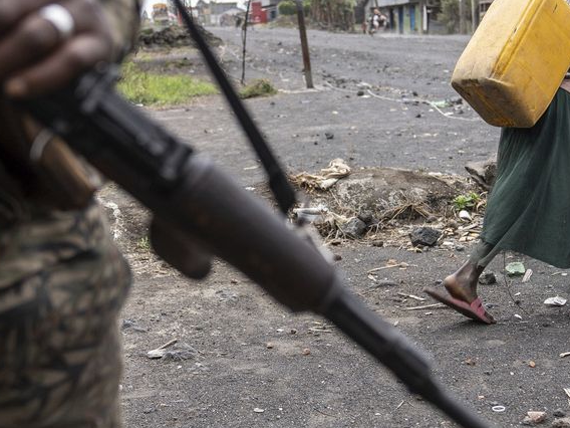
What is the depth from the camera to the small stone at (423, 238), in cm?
548.4
